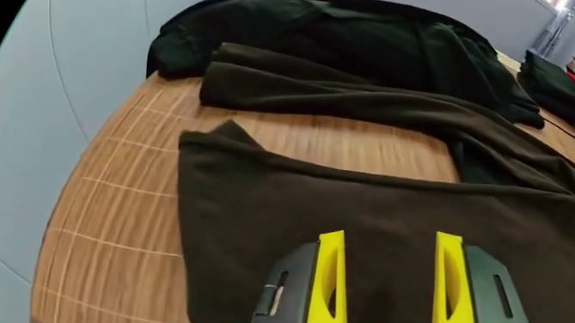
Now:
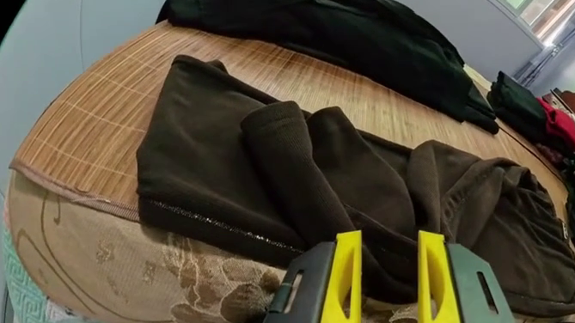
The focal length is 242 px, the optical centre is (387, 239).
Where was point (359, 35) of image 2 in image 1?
[391, 48]
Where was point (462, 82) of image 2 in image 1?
[504, 79]
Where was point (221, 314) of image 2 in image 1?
out of view
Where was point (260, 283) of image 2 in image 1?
out of view
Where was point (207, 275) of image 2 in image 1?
out of view
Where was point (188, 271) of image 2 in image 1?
out of view
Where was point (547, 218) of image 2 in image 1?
out of view
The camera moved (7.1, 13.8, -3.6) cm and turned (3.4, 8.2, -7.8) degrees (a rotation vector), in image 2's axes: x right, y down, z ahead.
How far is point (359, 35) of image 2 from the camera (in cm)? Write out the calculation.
Same point in image 1: (391, 48)
Lens distortion: too large to triangulate
Depth ≈ 49.7 cm
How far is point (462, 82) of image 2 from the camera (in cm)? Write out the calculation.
Same point in image 1: (504, 79)
Lens distortion: too large to triangulate
Depth ≈ 70.0 cm
